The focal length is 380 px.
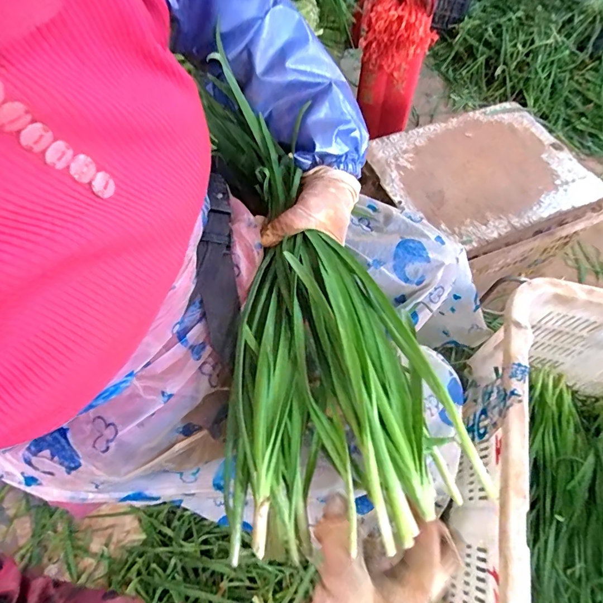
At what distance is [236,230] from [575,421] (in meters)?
0.72

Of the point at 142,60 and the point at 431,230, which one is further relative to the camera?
the point at 431,230

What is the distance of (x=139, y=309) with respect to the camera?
9.13 inches

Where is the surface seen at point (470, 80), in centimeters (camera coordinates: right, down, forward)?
(54.5, -71.4, 123.1)

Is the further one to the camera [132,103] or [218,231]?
[218,231]

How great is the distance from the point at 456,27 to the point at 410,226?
115.1cm

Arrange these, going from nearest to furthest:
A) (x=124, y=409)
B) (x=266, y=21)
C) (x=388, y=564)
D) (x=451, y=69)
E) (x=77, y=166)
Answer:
(x=77, y=166)
(x=388, y=564)
(x=124, y=409)
(x=266, y=21)
(x=451, y=69)

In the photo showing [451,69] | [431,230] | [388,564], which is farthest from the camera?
[451,69]

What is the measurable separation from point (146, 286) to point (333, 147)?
20.9 cm

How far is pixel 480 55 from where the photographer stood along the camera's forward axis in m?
1.19

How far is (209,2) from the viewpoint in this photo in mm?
279

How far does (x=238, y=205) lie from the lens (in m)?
0.37

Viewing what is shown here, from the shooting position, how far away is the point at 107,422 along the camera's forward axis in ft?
0.94

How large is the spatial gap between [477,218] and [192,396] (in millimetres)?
615

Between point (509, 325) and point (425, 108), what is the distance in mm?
945

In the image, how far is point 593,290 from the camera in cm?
53.9

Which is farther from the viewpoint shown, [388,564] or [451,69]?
[451,69]

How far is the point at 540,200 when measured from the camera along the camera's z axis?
2.389 feet

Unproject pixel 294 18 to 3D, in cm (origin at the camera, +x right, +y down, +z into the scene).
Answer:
(-0.6, -24.9, 33.6)

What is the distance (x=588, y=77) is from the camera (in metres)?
1.11

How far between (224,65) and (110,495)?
386mm

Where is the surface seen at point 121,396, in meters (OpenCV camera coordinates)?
(-0.137, 0.073, 0.292)

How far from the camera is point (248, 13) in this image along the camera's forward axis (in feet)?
0.99
